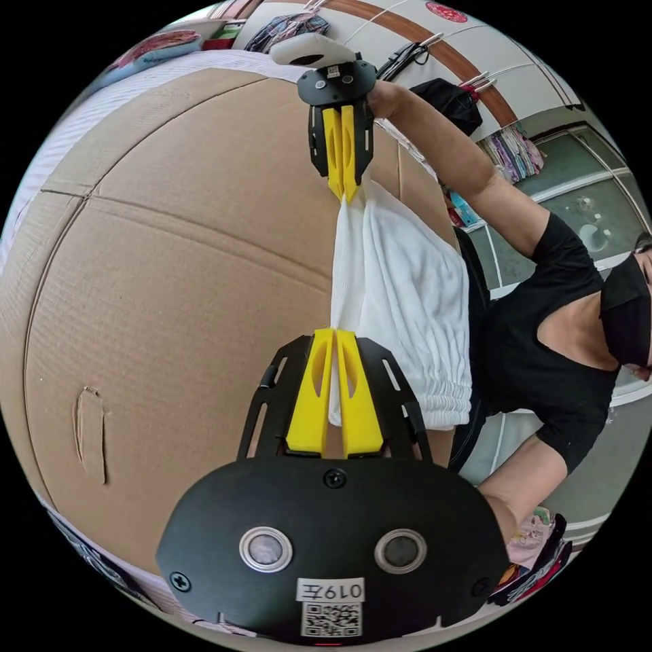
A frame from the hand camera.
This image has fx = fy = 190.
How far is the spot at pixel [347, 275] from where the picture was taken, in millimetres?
246 millimetres
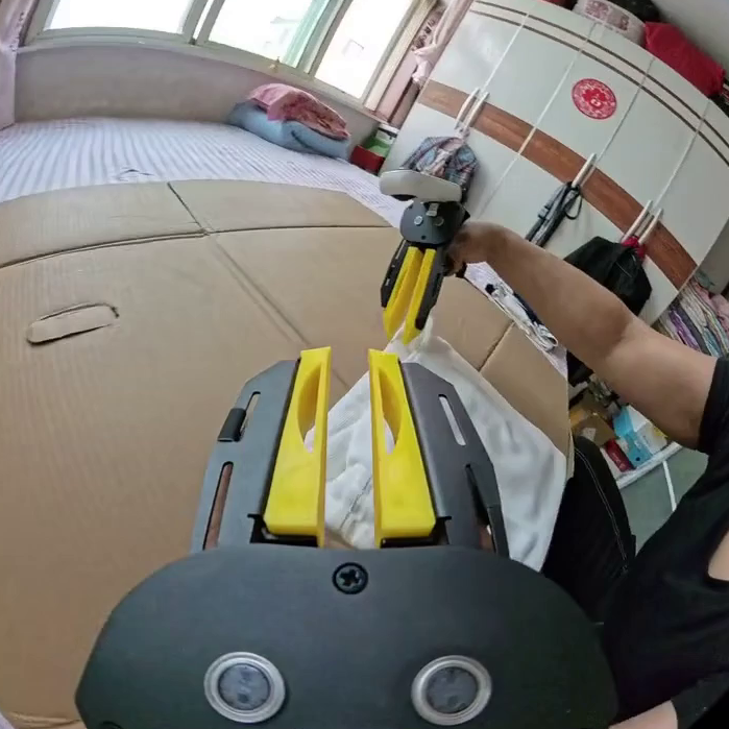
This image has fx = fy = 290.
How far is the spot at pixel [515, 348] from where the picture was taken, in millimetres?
886 millimetres
